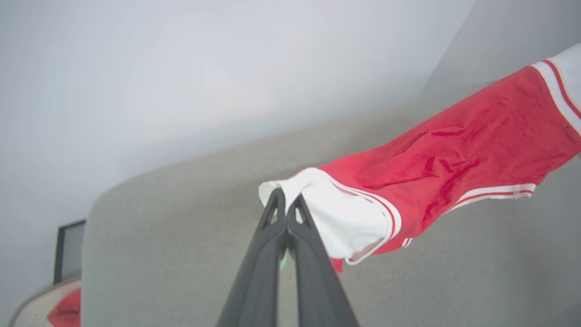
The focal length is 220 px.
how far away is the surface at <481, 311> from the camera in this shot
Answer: ~34.8cm.
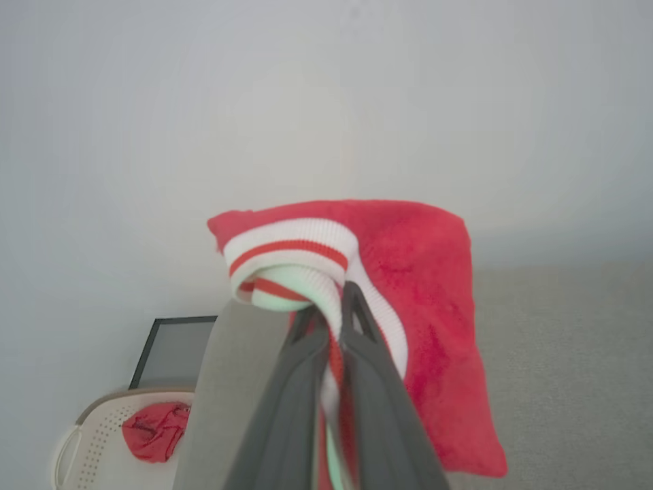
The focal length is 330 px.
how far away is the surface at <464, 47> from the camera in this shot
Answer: ~41.9cm.
